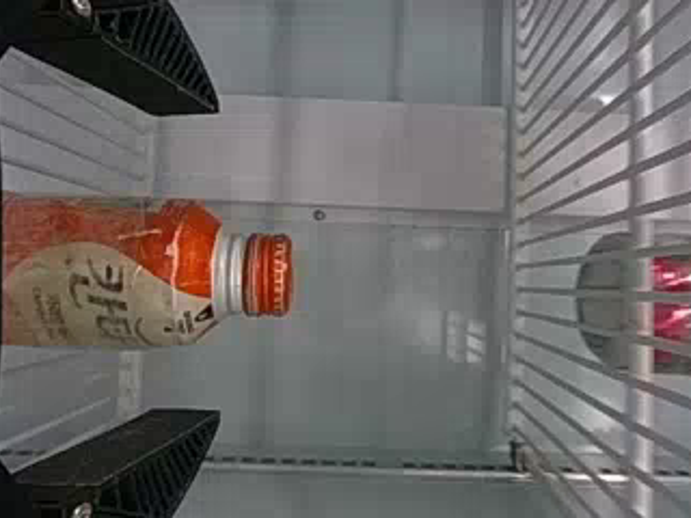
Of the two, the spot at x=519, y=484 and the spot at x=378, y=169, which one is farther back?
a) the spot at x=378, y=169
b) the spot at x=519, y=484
a) the spot at x=378, y=169
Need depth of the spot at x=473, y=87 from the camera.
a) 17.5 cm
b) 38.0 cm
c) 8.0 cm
b) 38.0 cm
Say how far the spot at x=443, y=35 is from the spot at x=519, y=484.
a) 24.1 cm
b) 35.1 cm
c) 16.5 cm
b) 35.1 cm
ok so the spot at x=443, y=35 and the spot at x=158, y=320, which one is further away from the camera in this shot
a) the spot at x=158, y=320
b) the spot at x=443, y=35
b) the spot at x=443, y=35
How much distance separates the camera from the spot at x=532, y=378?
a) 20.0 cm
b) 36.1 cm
b) 36.1 cm
